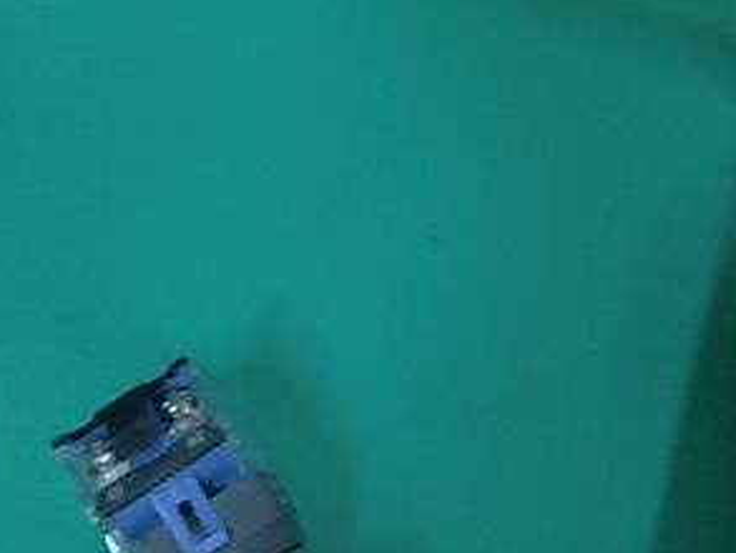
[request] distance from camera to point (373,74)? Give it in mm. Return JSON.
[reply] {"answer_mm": 263}
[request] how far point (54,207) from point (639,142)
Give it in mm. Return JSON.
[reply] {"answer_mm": 131}
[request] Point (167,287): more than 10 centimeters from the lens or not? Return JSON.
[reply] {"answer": true}
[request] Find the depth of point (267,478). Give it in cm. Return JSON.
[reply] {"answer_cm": 21.0}
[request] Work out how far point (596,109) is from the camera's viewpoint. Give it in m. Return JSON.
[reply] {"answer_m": 0.269}
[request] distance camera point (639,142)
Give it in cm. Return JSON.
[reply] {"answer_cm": 26.9}
